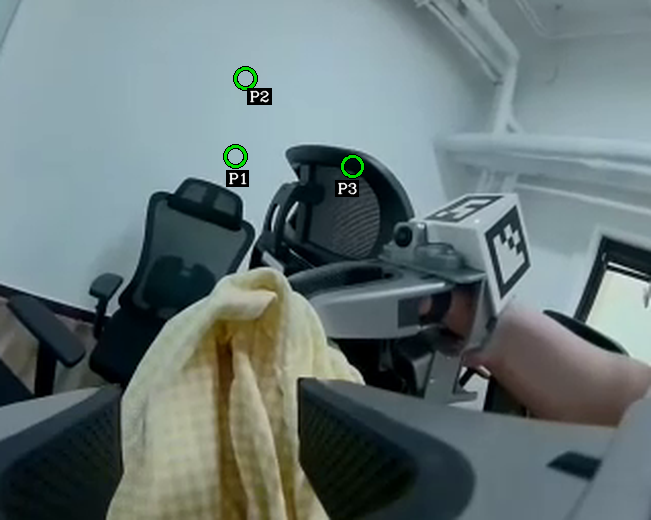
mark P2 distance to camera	5 feet
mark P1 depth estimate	5 feet
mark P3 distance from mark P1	5 feet
